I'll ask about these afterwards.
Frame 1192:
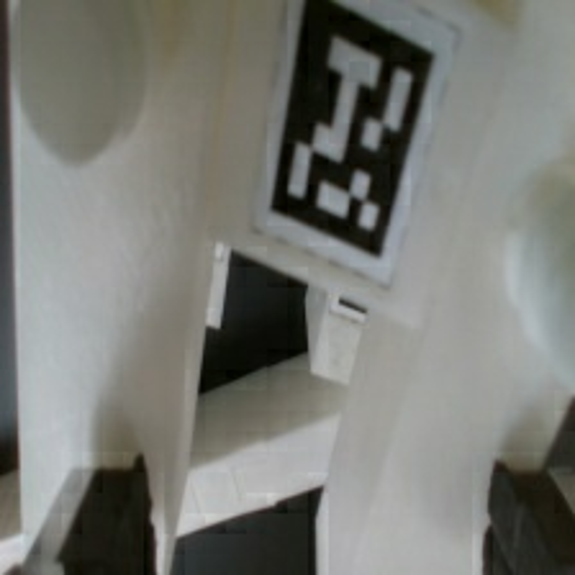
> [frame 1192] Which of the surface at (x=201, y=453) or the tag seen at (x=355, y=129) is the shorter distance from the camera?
The tag seen at (x=355, y=129)
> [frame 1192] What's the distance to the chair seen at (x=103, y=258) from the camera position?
0.06 m
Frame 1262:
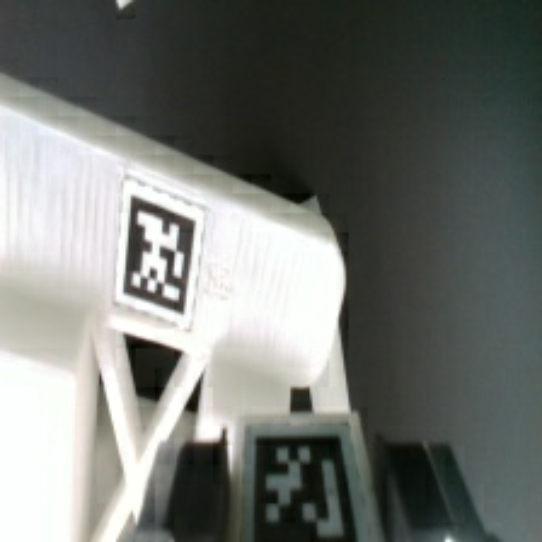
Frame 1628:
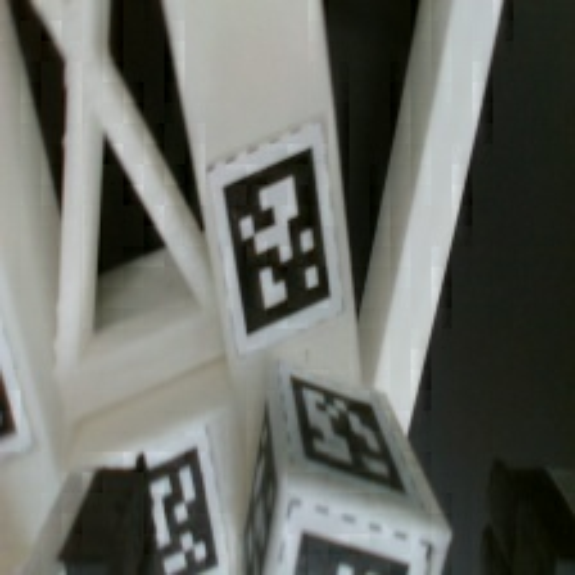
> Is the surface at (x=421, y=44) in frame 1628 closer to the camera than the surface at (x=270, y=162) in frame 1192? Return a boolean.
False
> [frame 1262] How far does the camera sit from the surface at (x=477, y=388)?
0.26 m
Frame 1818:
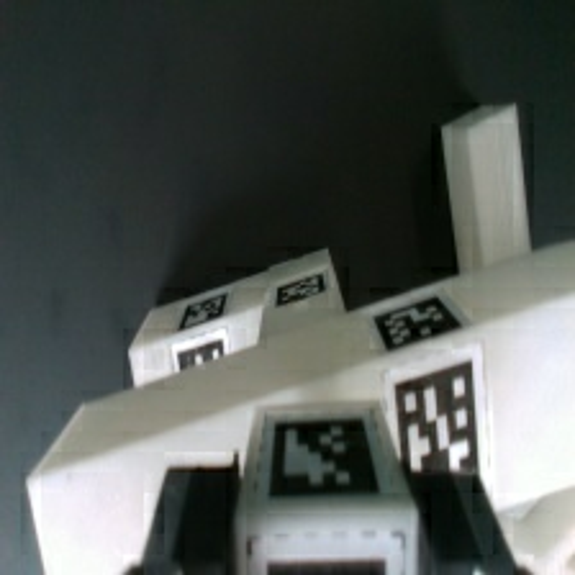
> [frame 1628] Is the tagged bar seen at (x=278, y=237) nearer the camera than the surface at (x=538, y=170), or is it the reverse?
The tagged bar seen at (x=278, y=237)
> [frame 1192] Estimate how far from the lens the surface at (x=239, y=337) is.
0.19 m
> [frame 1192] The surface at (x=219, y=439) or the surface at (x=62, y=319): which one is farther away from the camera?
The surface at (x=219, y=439)
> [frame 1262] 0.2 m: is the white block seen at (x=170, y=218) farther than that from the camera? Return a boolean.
False
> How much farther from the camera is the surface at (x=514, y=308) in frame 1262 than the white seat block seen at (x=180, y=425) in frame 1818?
0.15 m
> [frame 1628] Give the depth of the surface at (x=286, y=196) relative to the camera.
0.09 m
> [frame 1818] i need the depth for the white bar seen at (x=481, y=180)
0.16 m
